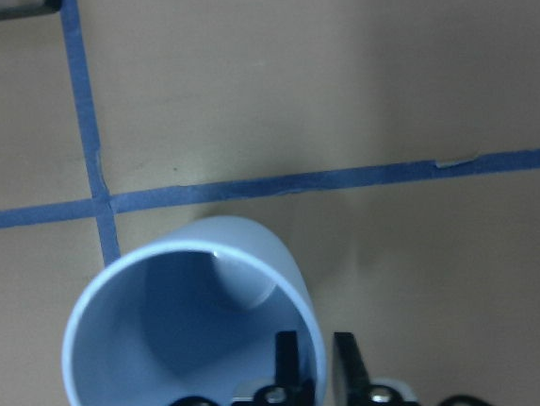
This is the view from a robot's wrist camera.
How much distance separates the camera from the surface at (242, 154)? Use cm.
The depth is 22.7 cm.
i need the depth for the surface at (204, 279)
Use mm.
Its depth is about 233 mm.
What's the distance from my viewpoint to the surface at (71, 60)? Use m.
0.228 m, roughly.
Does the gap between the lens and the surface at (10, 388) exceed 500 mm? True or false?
false
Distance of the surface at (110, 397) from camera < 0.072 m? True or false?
false
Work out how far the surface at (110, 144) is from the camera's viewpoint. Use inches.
Roughly 9.1 in.
